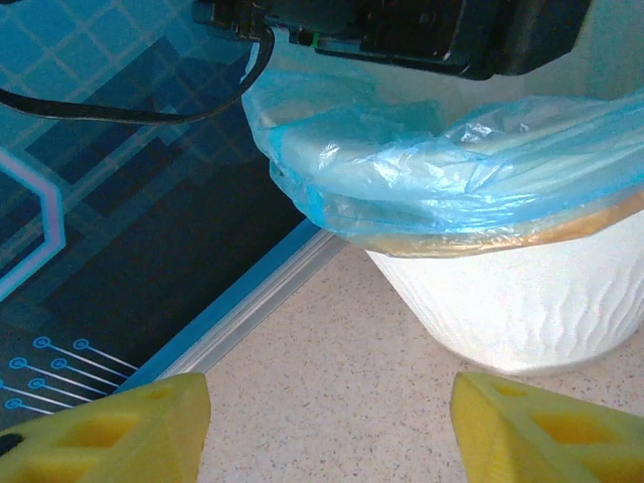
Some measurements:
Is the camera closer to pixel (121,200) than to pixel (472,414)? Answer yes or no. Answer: No.
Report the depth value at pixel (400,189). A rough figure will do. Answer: 143 millimeters.
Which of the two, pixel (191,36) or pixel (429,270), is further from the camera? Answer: Probably pixel (191,36).
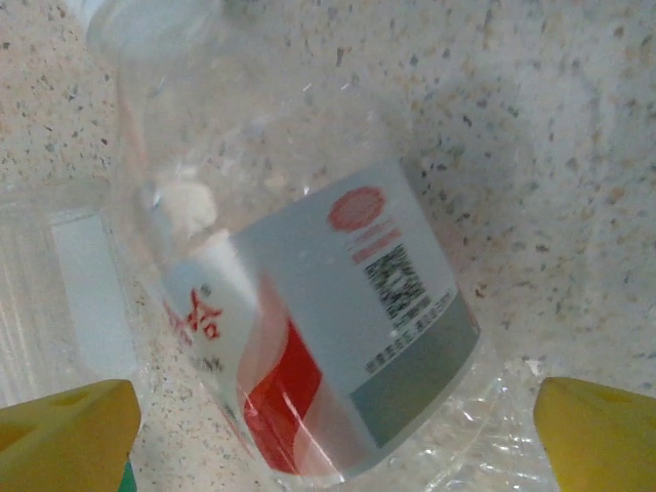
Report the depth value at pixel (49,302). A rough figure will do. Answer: 180 millimeters.
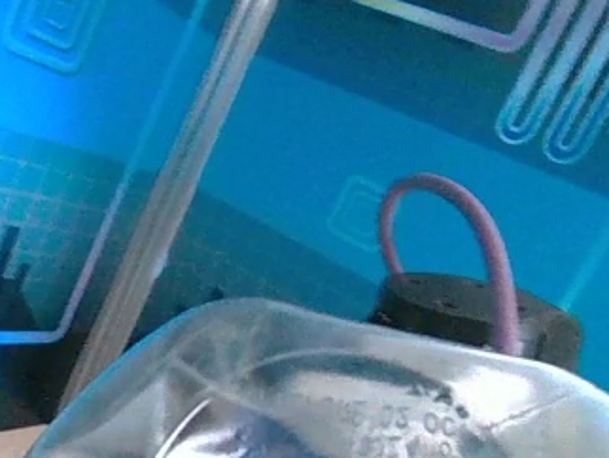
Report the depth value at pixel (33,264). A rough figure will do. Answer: 862 millimeters.
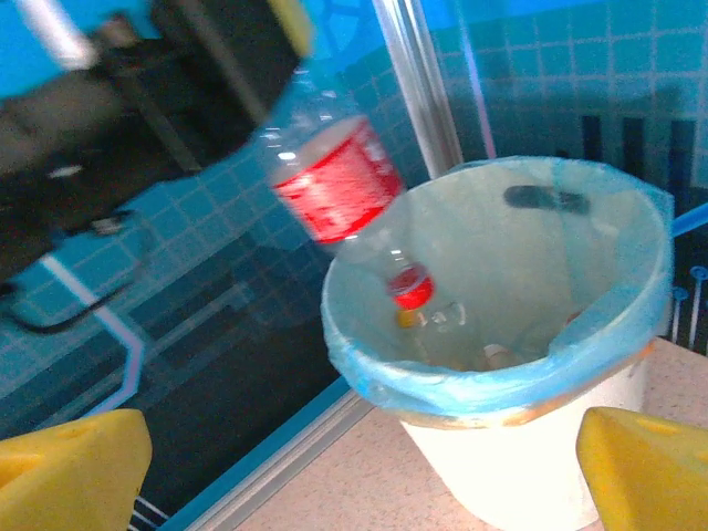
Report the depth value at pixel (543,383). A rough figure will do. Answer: 249 millimeters.
